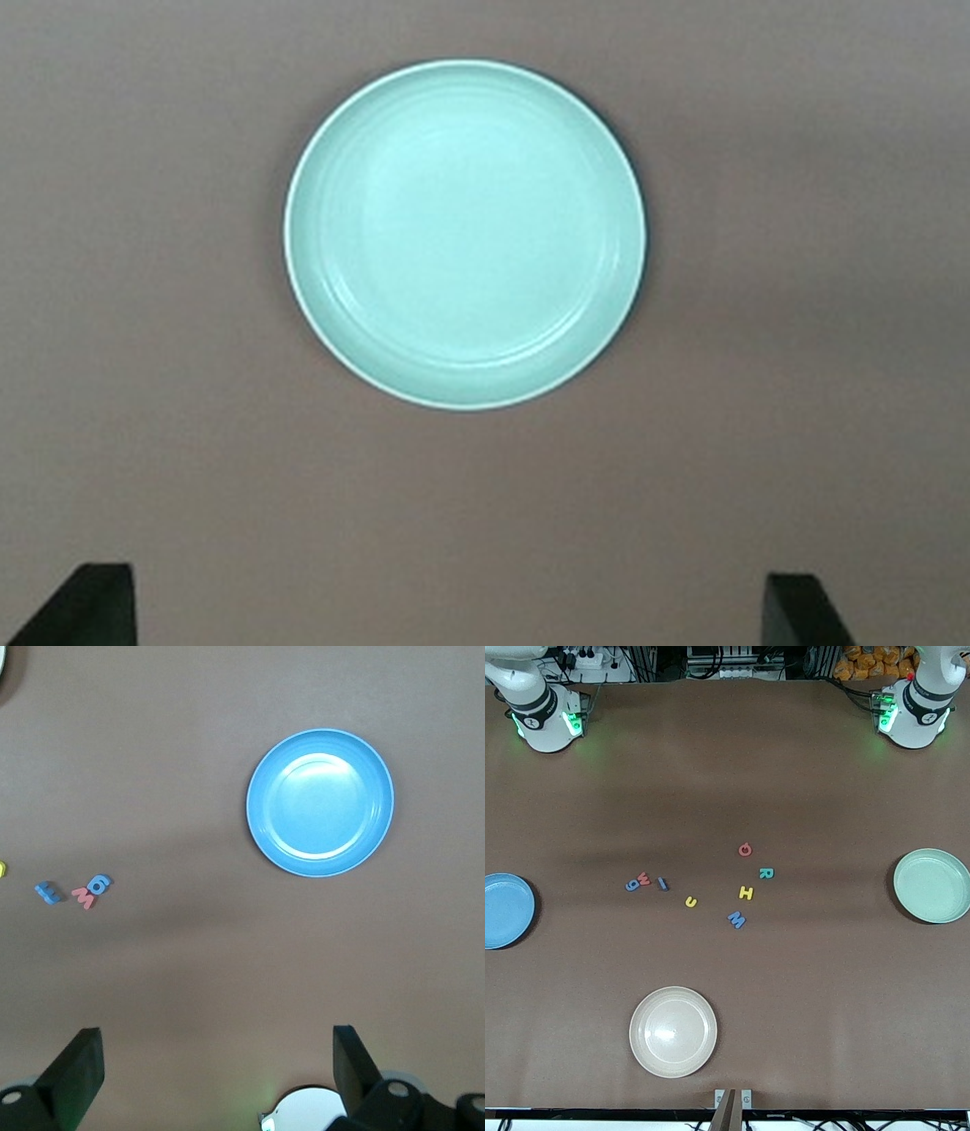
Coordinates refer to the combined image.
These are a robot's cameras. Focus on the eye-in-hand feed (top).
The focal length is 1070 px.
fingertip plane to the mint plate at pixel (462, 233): 44.7 cm
